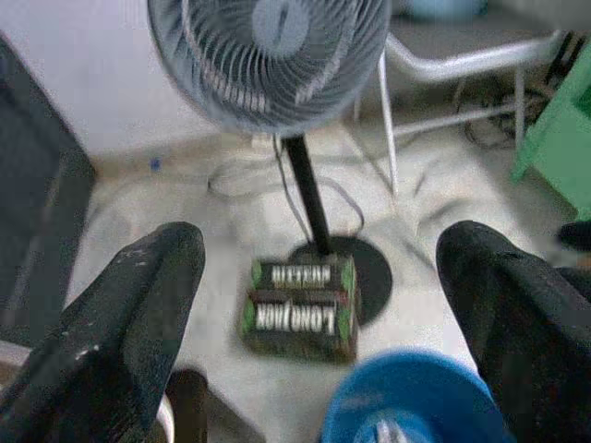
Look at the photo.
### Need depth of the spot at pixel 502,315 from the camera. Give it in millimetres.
73mm.

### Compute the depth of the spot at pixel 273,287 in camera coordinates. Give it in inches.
31.6in.

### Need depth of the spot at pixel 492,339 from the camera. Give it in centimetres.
7.6cm.

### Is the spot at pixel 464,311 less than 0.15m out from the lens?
Yes.

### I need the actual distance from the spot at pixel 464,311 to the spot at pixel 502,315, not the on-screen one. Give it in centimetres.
1.7cm.

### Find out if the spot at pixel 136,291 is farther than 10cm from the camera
No.

